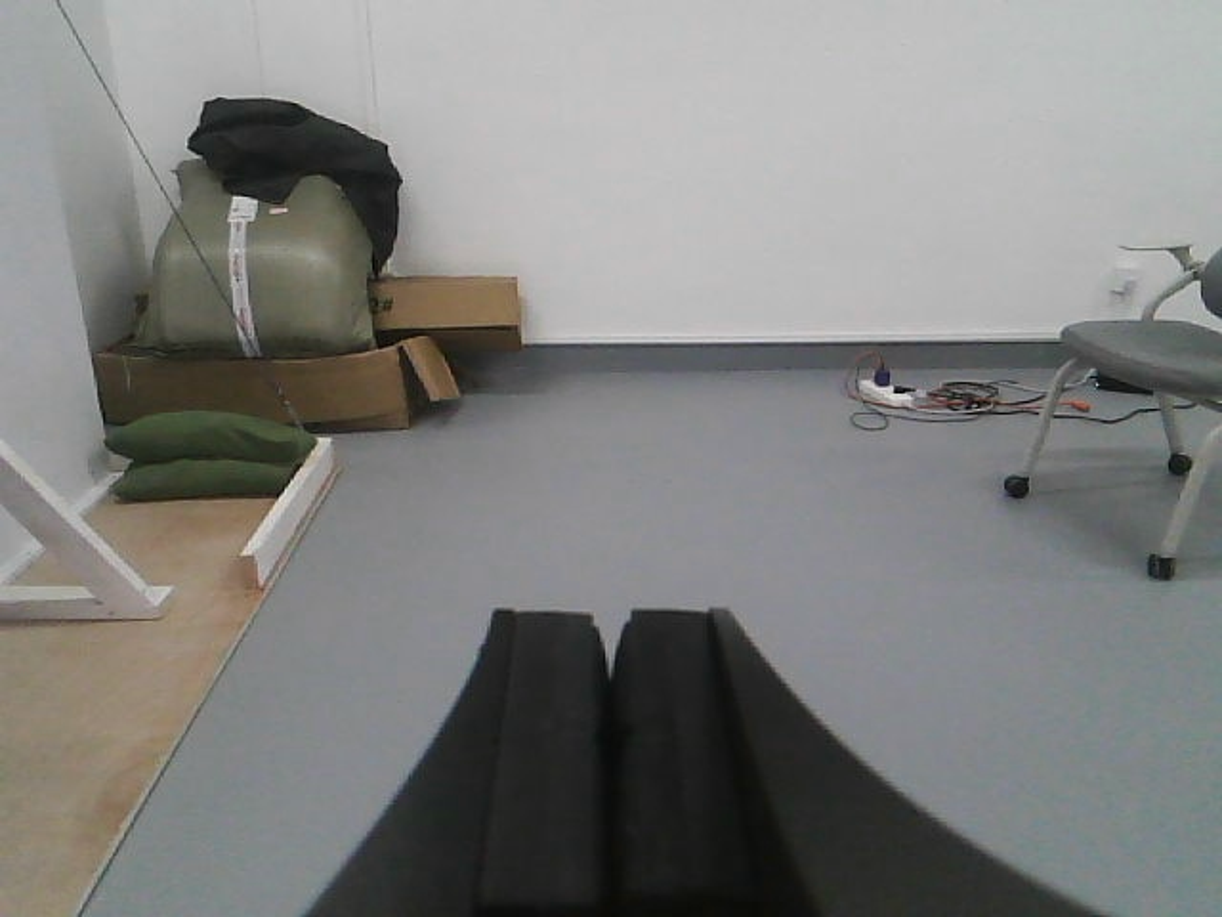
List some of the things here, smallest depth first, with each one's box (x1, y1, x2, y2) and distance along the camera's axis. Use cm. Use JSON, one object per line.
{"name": "plywood board", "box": [0, 499, 273, 917], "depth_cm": 153.2}
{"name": "white wooden frame", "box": [0, 439, 172, 621], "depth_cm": 176.5}
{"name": "gray office chair", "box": [1004, 245, 1222, 581], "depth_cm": 200.7}
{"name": "green cushion", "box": [113, 458, 296, 502], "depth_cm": 226.4}
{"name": "green cushion", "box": [105, 411, 317, 464], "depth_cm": 226.6}
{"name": "large green bag", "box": [134, 160, 374, 357], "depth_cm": 264.3}
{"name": "cardboard box", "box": [94, 336, 458, 430], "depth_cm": 272.5}
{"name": "black jacket", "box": [187, 97, 403, 273], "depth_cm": 272.6}
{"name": "cardboard box", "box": [370, 277, 521, 352], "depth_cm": 293.0}
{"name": "white power strip", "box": [857, 378, 915, 407], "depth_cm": 305.2}

